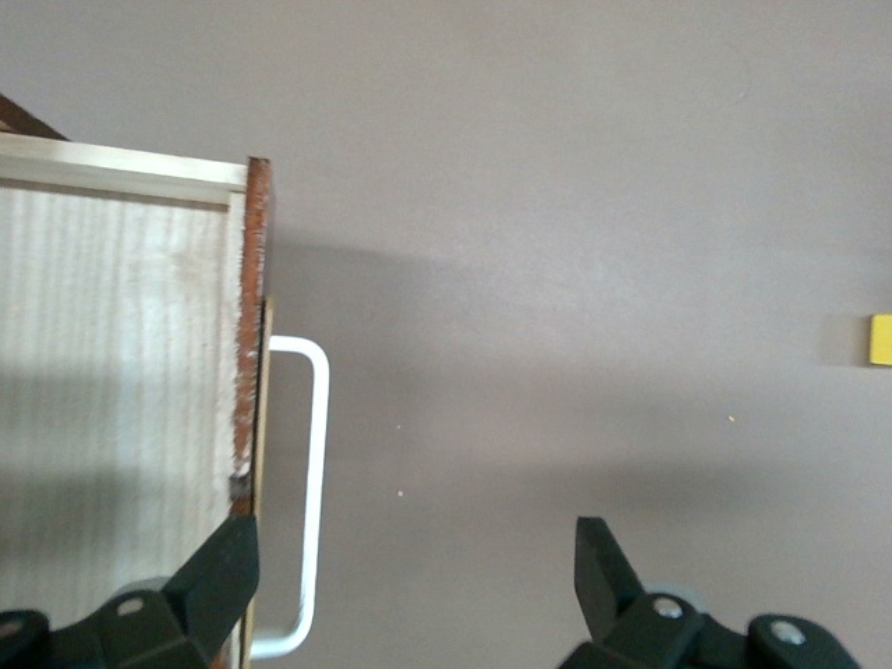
The end-effector-frame vertical offset from the gripper line to the handle @ [271, 644] comes out to 10.1 cm down.
The gripper's remaining advance to be level with the handle @ [271, 644] is 9.9 cm.
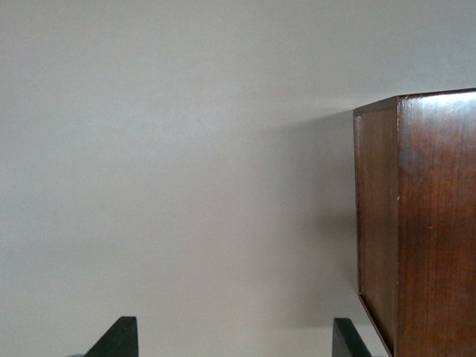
The end-effector-frame vertical offset from the gripper line to the mahogany box @ [442, 156] comes out to 10.3 cm up.
The gripper's remaining advance to be level with the mahogany box @ [442, 156] is 21.5 cm.
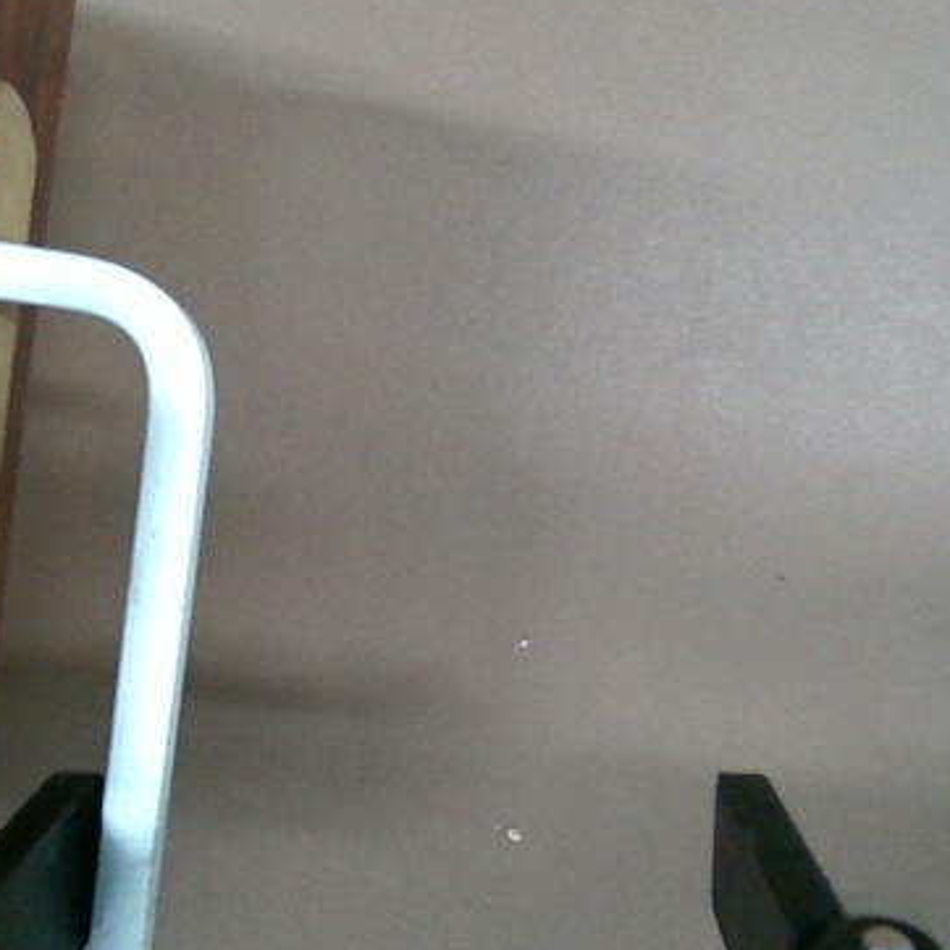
The end-effector-frame vertical offset from the gripper line to the white bar handle @ [17, 274] comes out to 8.6 cm up.
